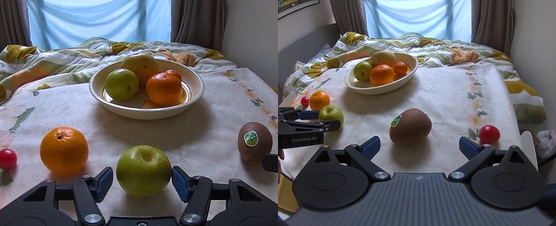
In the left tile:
### Distance, the loose green apple at pixel (143, 170) to point (114, 45)? No need to be exact.
108 centimetres

### Compute the norm of the vector from point (263, 30) to the red cherry tomato at pixel (7, 159). No need to be exact.
118 centimetres

### Estimate the distance between the camera and the rumpled quilt at pixel (52, 60). No need to be exact.
77 centimetres

### What's the distance to the loose green apple at pixel (143, 170) from the camera position? No need to be exact.
12 centimetres

